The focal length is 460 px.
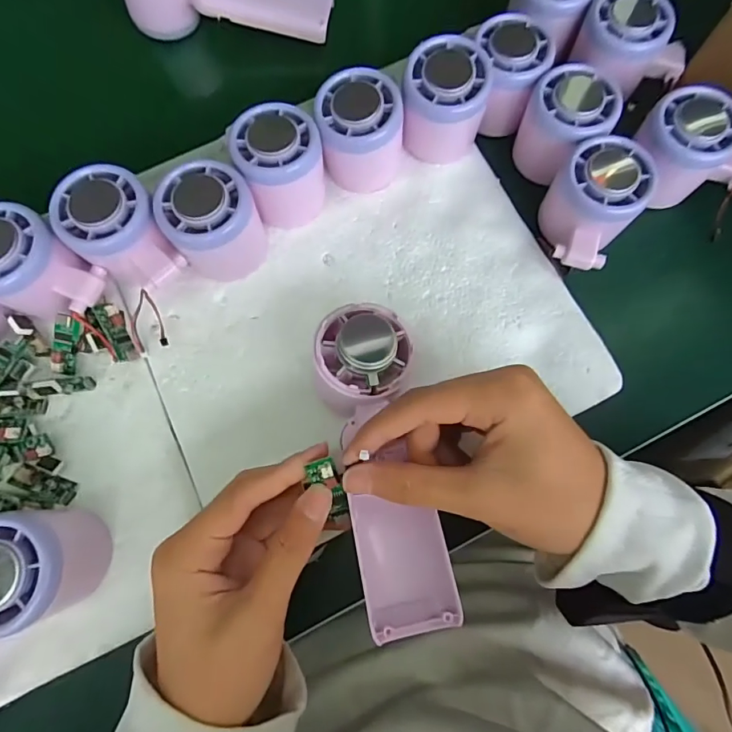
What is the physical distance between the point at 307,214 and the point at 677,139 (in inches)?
9.36

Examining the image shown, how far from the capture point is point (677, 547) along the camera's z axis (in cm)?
19.7

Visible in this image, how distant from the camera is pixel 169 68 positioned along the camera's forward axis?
1.340ft

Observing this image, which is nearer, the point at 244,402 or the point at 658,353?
the point at 244,402

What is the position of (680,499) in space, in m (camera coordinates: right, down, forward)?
(0.142, 0.060, 0.206)

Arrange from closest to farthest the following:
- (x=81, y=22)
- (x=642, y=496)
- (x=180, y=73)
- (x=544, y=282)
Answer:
1. (x=642, y=496)
2. (x=544, y=282)
3. (x=180, y=73)
4. (x=81, y=22)

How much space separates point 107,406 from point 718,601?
13.52 inches

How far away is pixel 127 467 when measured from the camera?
27.9 cm

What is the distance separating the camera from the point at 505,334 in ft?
0.98

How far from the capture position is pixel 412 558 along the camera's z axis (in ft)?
0.73

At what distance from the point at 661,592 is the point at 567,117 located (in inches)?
10.69

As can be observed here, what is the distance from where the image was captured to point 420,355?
0.29 m

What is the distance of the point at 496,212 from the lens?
0.32 meters

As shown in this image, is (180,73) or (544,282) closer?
(544,282)

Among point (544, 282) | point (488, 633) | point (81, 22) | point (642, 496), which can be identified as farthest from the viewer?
point (81, 22)

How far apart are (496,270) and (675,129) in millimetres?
134

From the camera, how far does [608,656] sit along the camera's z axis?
0.37 metres

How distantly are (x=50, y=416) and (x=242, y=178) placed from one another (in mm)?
192

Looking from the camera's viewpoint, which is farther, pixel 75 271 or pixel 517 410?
pixel 75 271

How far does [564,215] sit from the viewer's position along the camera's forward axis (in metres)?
0.29

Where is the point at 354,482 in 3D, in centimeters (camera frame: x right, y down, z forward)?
(-0.5, 5.6, 21.8)

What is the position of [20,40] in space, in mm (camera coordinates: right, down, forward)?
(-463, -437, 612)

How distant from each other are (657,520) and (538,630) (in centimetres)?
20.0
